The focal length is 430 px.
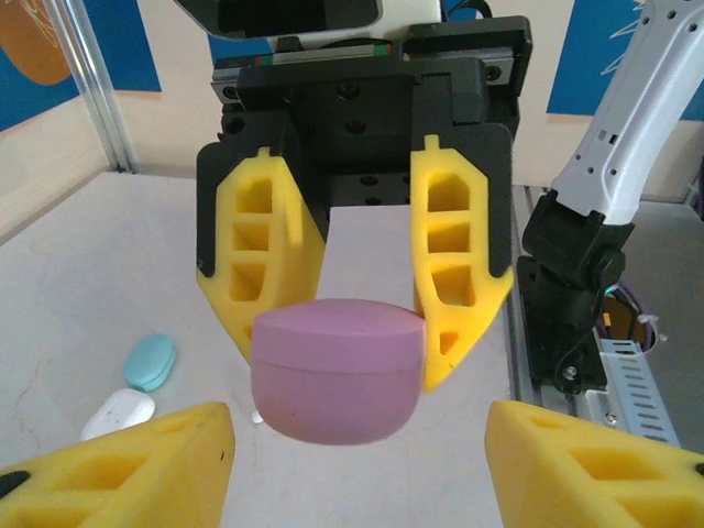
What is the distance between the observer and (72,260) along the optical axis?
591 millimetres

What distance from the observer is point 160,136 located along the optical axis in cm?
82.0

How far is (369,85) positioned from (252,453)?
1.125 feet

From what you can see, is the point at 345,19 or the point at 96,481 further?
the point at 345,19

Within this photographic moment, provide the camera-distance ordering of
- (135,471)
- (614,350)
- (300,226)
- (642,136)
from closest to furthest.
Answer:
(135,471) < (300,226) < (642,136) < (614,350)

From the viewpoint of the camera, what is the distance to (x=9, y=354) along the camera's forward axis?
46.3 centimetres

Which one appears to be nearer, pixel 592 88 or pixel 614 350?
pixel 614 350

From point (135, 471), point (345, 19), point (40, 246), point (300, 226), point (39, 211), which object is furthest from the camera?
point (39, 211)

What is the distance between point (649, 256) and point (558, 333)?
244 mm

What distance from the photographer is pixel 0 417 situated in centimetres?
40.3

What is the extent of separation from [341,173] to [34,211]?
2.443 feet

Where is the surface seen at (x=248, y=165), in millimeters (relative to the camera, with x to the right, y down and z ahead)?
(-29, -27, 119)

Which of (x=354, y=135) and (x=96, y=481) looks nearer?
(x=96, y=481)

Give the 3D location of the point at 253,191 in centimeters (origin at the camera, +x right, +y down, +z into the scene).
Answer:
(-2.8, -2.0, 12.2)

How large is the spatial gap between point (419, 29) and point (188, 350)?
16.73 inches

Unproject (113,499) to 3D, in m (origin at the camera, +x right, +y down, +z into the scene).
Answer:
(-0.031, 0.030, 0.055)

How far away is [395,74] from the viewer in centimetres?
11.5

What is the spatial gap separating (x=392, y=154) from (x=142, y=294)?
1.579 feet

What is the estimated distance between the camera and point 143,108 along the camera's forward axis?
0.79 m

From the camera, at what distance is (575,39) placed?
58.6 cm

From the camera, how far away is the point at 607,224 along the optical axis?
0.37 m

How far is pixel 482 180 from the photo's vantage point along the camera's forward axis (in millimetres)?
108

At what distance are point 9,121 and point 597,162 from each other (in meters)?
0.78
